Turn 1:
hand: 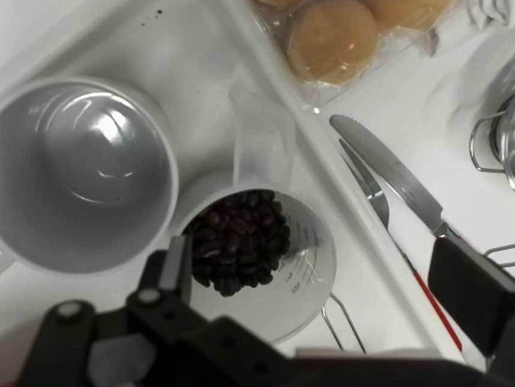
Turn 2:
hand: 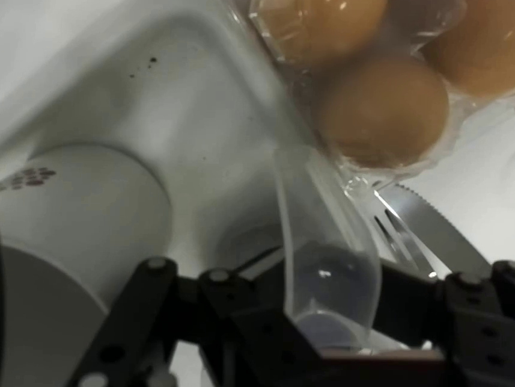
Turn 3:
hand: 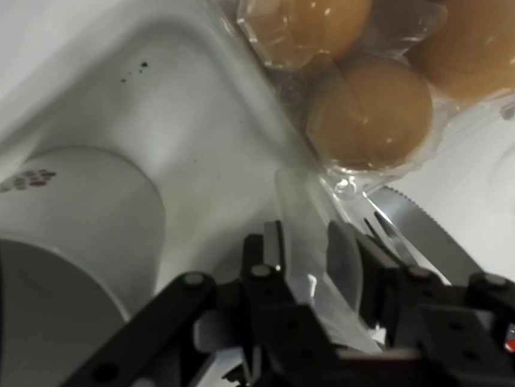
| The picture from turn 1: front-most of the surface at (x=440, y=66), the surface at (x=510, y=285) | the surface at (x=510, y=285) |
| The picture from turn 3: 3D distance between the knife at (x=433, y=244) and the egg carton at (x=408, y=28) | 12.6 centimeters |
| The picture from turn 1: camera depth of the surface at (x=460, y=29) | 25.8 centimeters |
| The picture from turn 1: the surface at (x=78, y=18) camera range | 22.2 centimeters |
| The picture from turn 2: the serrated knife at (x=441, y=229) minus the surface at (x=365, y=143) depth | 7.9 centimeters |
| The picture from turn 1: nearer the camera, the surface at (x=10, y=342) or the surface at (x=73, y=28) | the surface at (x=73, y=28) |
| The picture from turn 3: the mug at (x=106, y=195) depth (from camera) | 16.1 centimeters |
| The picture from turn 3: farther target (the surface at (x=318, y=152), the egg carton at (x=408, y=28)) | the surface at (x=318, y=152) |
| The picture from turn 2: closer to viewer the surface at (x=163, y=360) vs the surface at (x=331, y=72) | the surface at (x=163, y=360) |
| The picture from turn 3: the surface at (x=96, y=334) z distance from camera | 18.7 centimeters |
